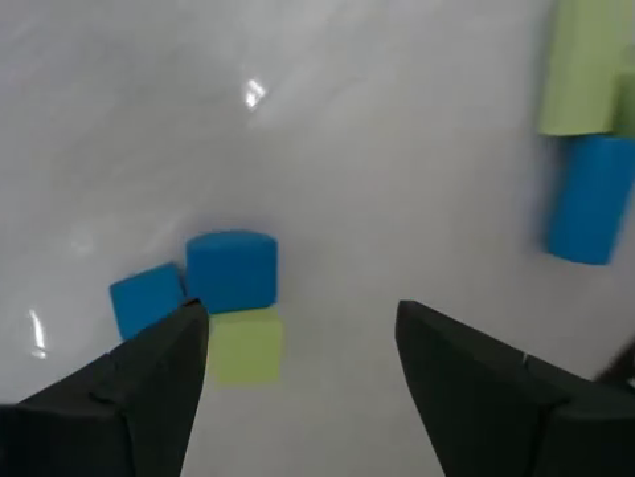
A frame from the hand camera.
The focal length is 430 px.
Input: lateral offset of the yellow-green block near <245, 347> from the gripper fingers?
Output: With respect to the gripper tips, the lateral displacement of the yellow-green block near <245, 347> is 0.019 meters to the left.
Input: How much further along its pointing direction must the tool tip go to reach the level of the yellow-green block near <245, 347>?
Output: Looking down the gripper's axis, the fingertips are behind the yellow-green block near <245, 347> by 0.057 meters.
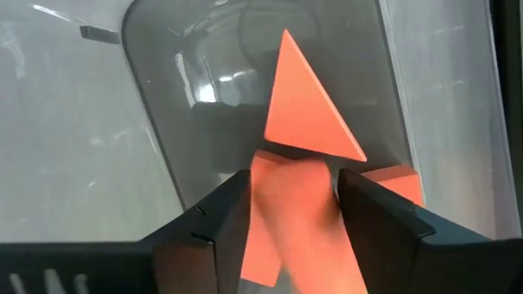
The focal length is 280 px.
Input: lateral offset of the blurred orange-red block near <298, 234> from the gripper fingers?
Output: With respect to the gripper tips, the lateral displacement of the blurred orange-red block near <298, 234> is 0.001 meters to the left.
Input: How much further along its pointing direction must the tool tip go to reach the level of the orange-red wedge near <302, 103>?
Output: Looking down the gripper's axis, the fingertips are behind the orange-red wedge near <302, 103> by 0.007 meters.
